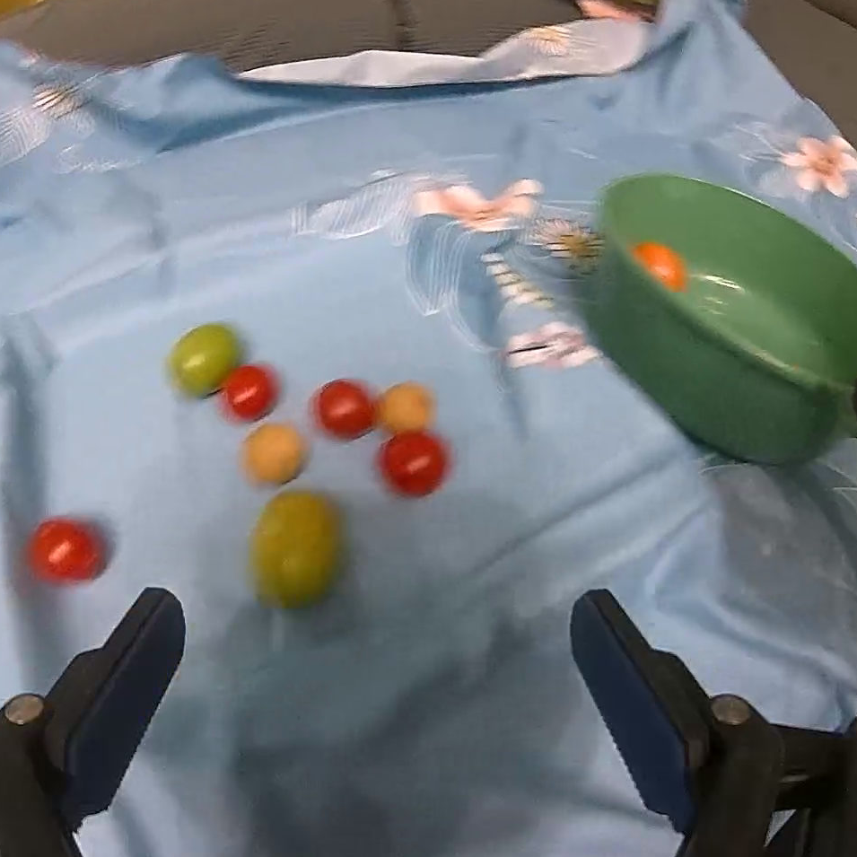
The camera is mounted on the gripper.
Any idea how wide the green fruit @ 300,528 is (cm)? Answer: Around 3.3cm, I'd say.
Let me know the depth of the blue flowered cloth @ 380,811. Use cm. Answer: 14.9cm.
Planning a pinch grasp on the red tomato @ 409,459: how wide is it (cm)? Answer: 2.9cm or so.
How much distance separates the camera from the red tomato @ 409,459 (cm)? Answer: 22.2cm, roughly.
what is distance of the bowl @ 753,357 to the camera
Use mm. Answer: 183mm or so.
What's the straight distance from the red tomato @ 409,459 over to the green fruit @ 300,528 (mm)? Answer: It comes to 55mm.
